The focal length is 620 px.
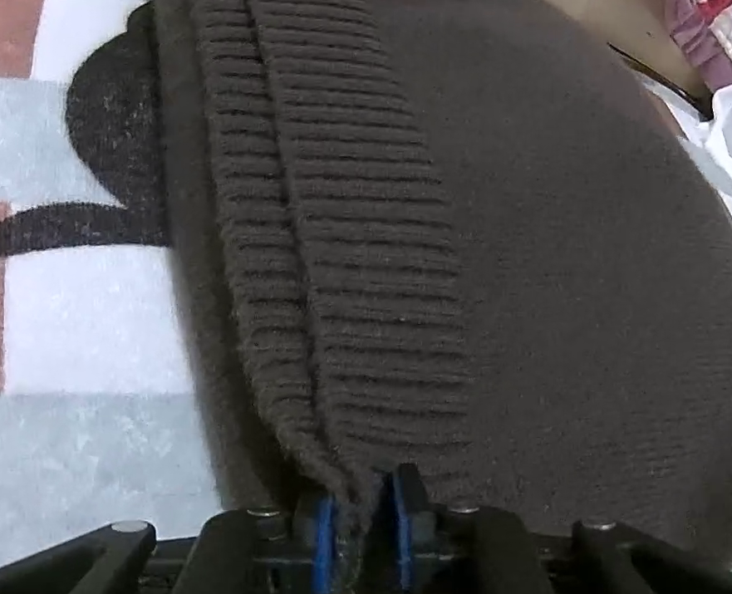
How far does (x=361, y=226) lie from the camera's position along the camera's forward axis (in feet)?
0.583

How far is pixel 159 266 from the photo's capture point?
0.663 ft

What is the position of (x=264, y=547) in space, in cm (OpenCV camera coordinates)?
(-1.7, 4.2, 9.7)

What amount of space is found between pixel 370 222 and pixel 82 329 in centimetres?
9.4

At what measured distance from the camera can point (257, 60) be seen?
19.1 centimetres

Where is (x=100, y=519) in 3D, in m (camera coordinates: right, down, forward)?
(-0.073, 0.060, 0.150)

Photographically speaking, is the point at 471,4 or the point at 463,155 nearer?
the point at 463,155

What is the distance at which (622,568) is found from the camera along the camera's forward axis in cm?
8.0

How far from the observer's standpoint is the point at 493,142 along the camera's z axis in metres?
0.228

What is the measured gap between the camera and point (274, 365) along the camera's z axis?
0.151 meters

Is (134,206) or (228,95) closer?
(228,95)

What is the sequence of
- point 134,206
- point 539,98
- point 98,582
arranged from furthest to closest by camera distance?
point 539,98
point 134,206
point 98,582

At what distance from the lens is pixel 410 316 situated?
171 mm

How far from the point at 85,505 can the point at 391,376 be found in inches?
3.60

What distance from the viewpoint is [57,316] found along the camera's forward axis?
0.174 meters

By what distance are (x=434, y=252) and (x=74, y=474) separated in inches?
4.83

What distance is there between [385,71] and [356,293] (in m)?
0.088
